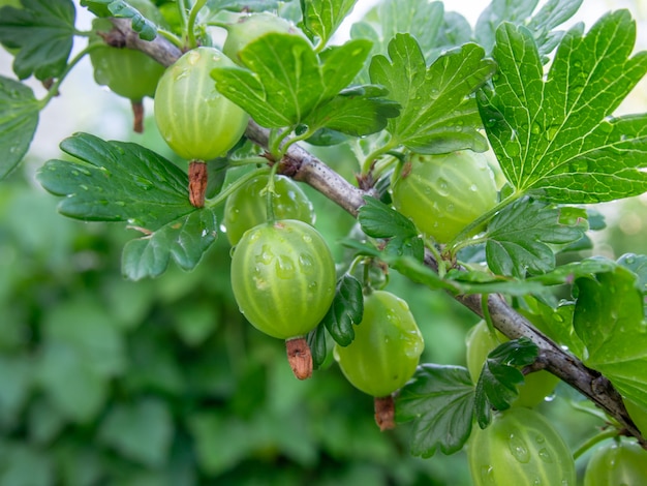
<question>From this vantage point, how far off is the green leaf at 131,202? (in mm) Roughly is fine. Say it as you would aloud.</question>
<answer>One hundred seventy-five millimetres.</answer>
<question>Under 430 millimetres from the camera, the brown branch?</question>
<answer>Yes.</answer>
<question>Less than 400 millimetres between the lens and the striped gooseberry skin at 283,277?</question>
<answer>Yes.</answer>
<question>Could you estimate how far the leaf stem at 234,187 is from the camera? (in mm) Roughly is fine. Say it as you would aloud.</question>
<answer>One hundred eighty-eight millimetres.</answer>
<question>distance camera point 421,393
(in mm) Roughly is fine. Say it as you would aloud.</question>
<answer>Two hundred two millimetres.</answer>
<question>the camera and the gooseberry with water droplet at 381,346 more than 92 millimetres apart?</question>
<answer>Yes.</answer>
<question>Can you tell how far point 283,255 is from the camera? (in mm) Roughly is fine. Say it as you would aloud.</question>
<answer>One hundred seventy-four millimetres.</answer>
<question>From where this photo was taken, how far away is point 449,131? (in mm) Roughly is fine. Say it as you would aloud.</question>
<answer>One hundred eighty-four millimetres.</answer>
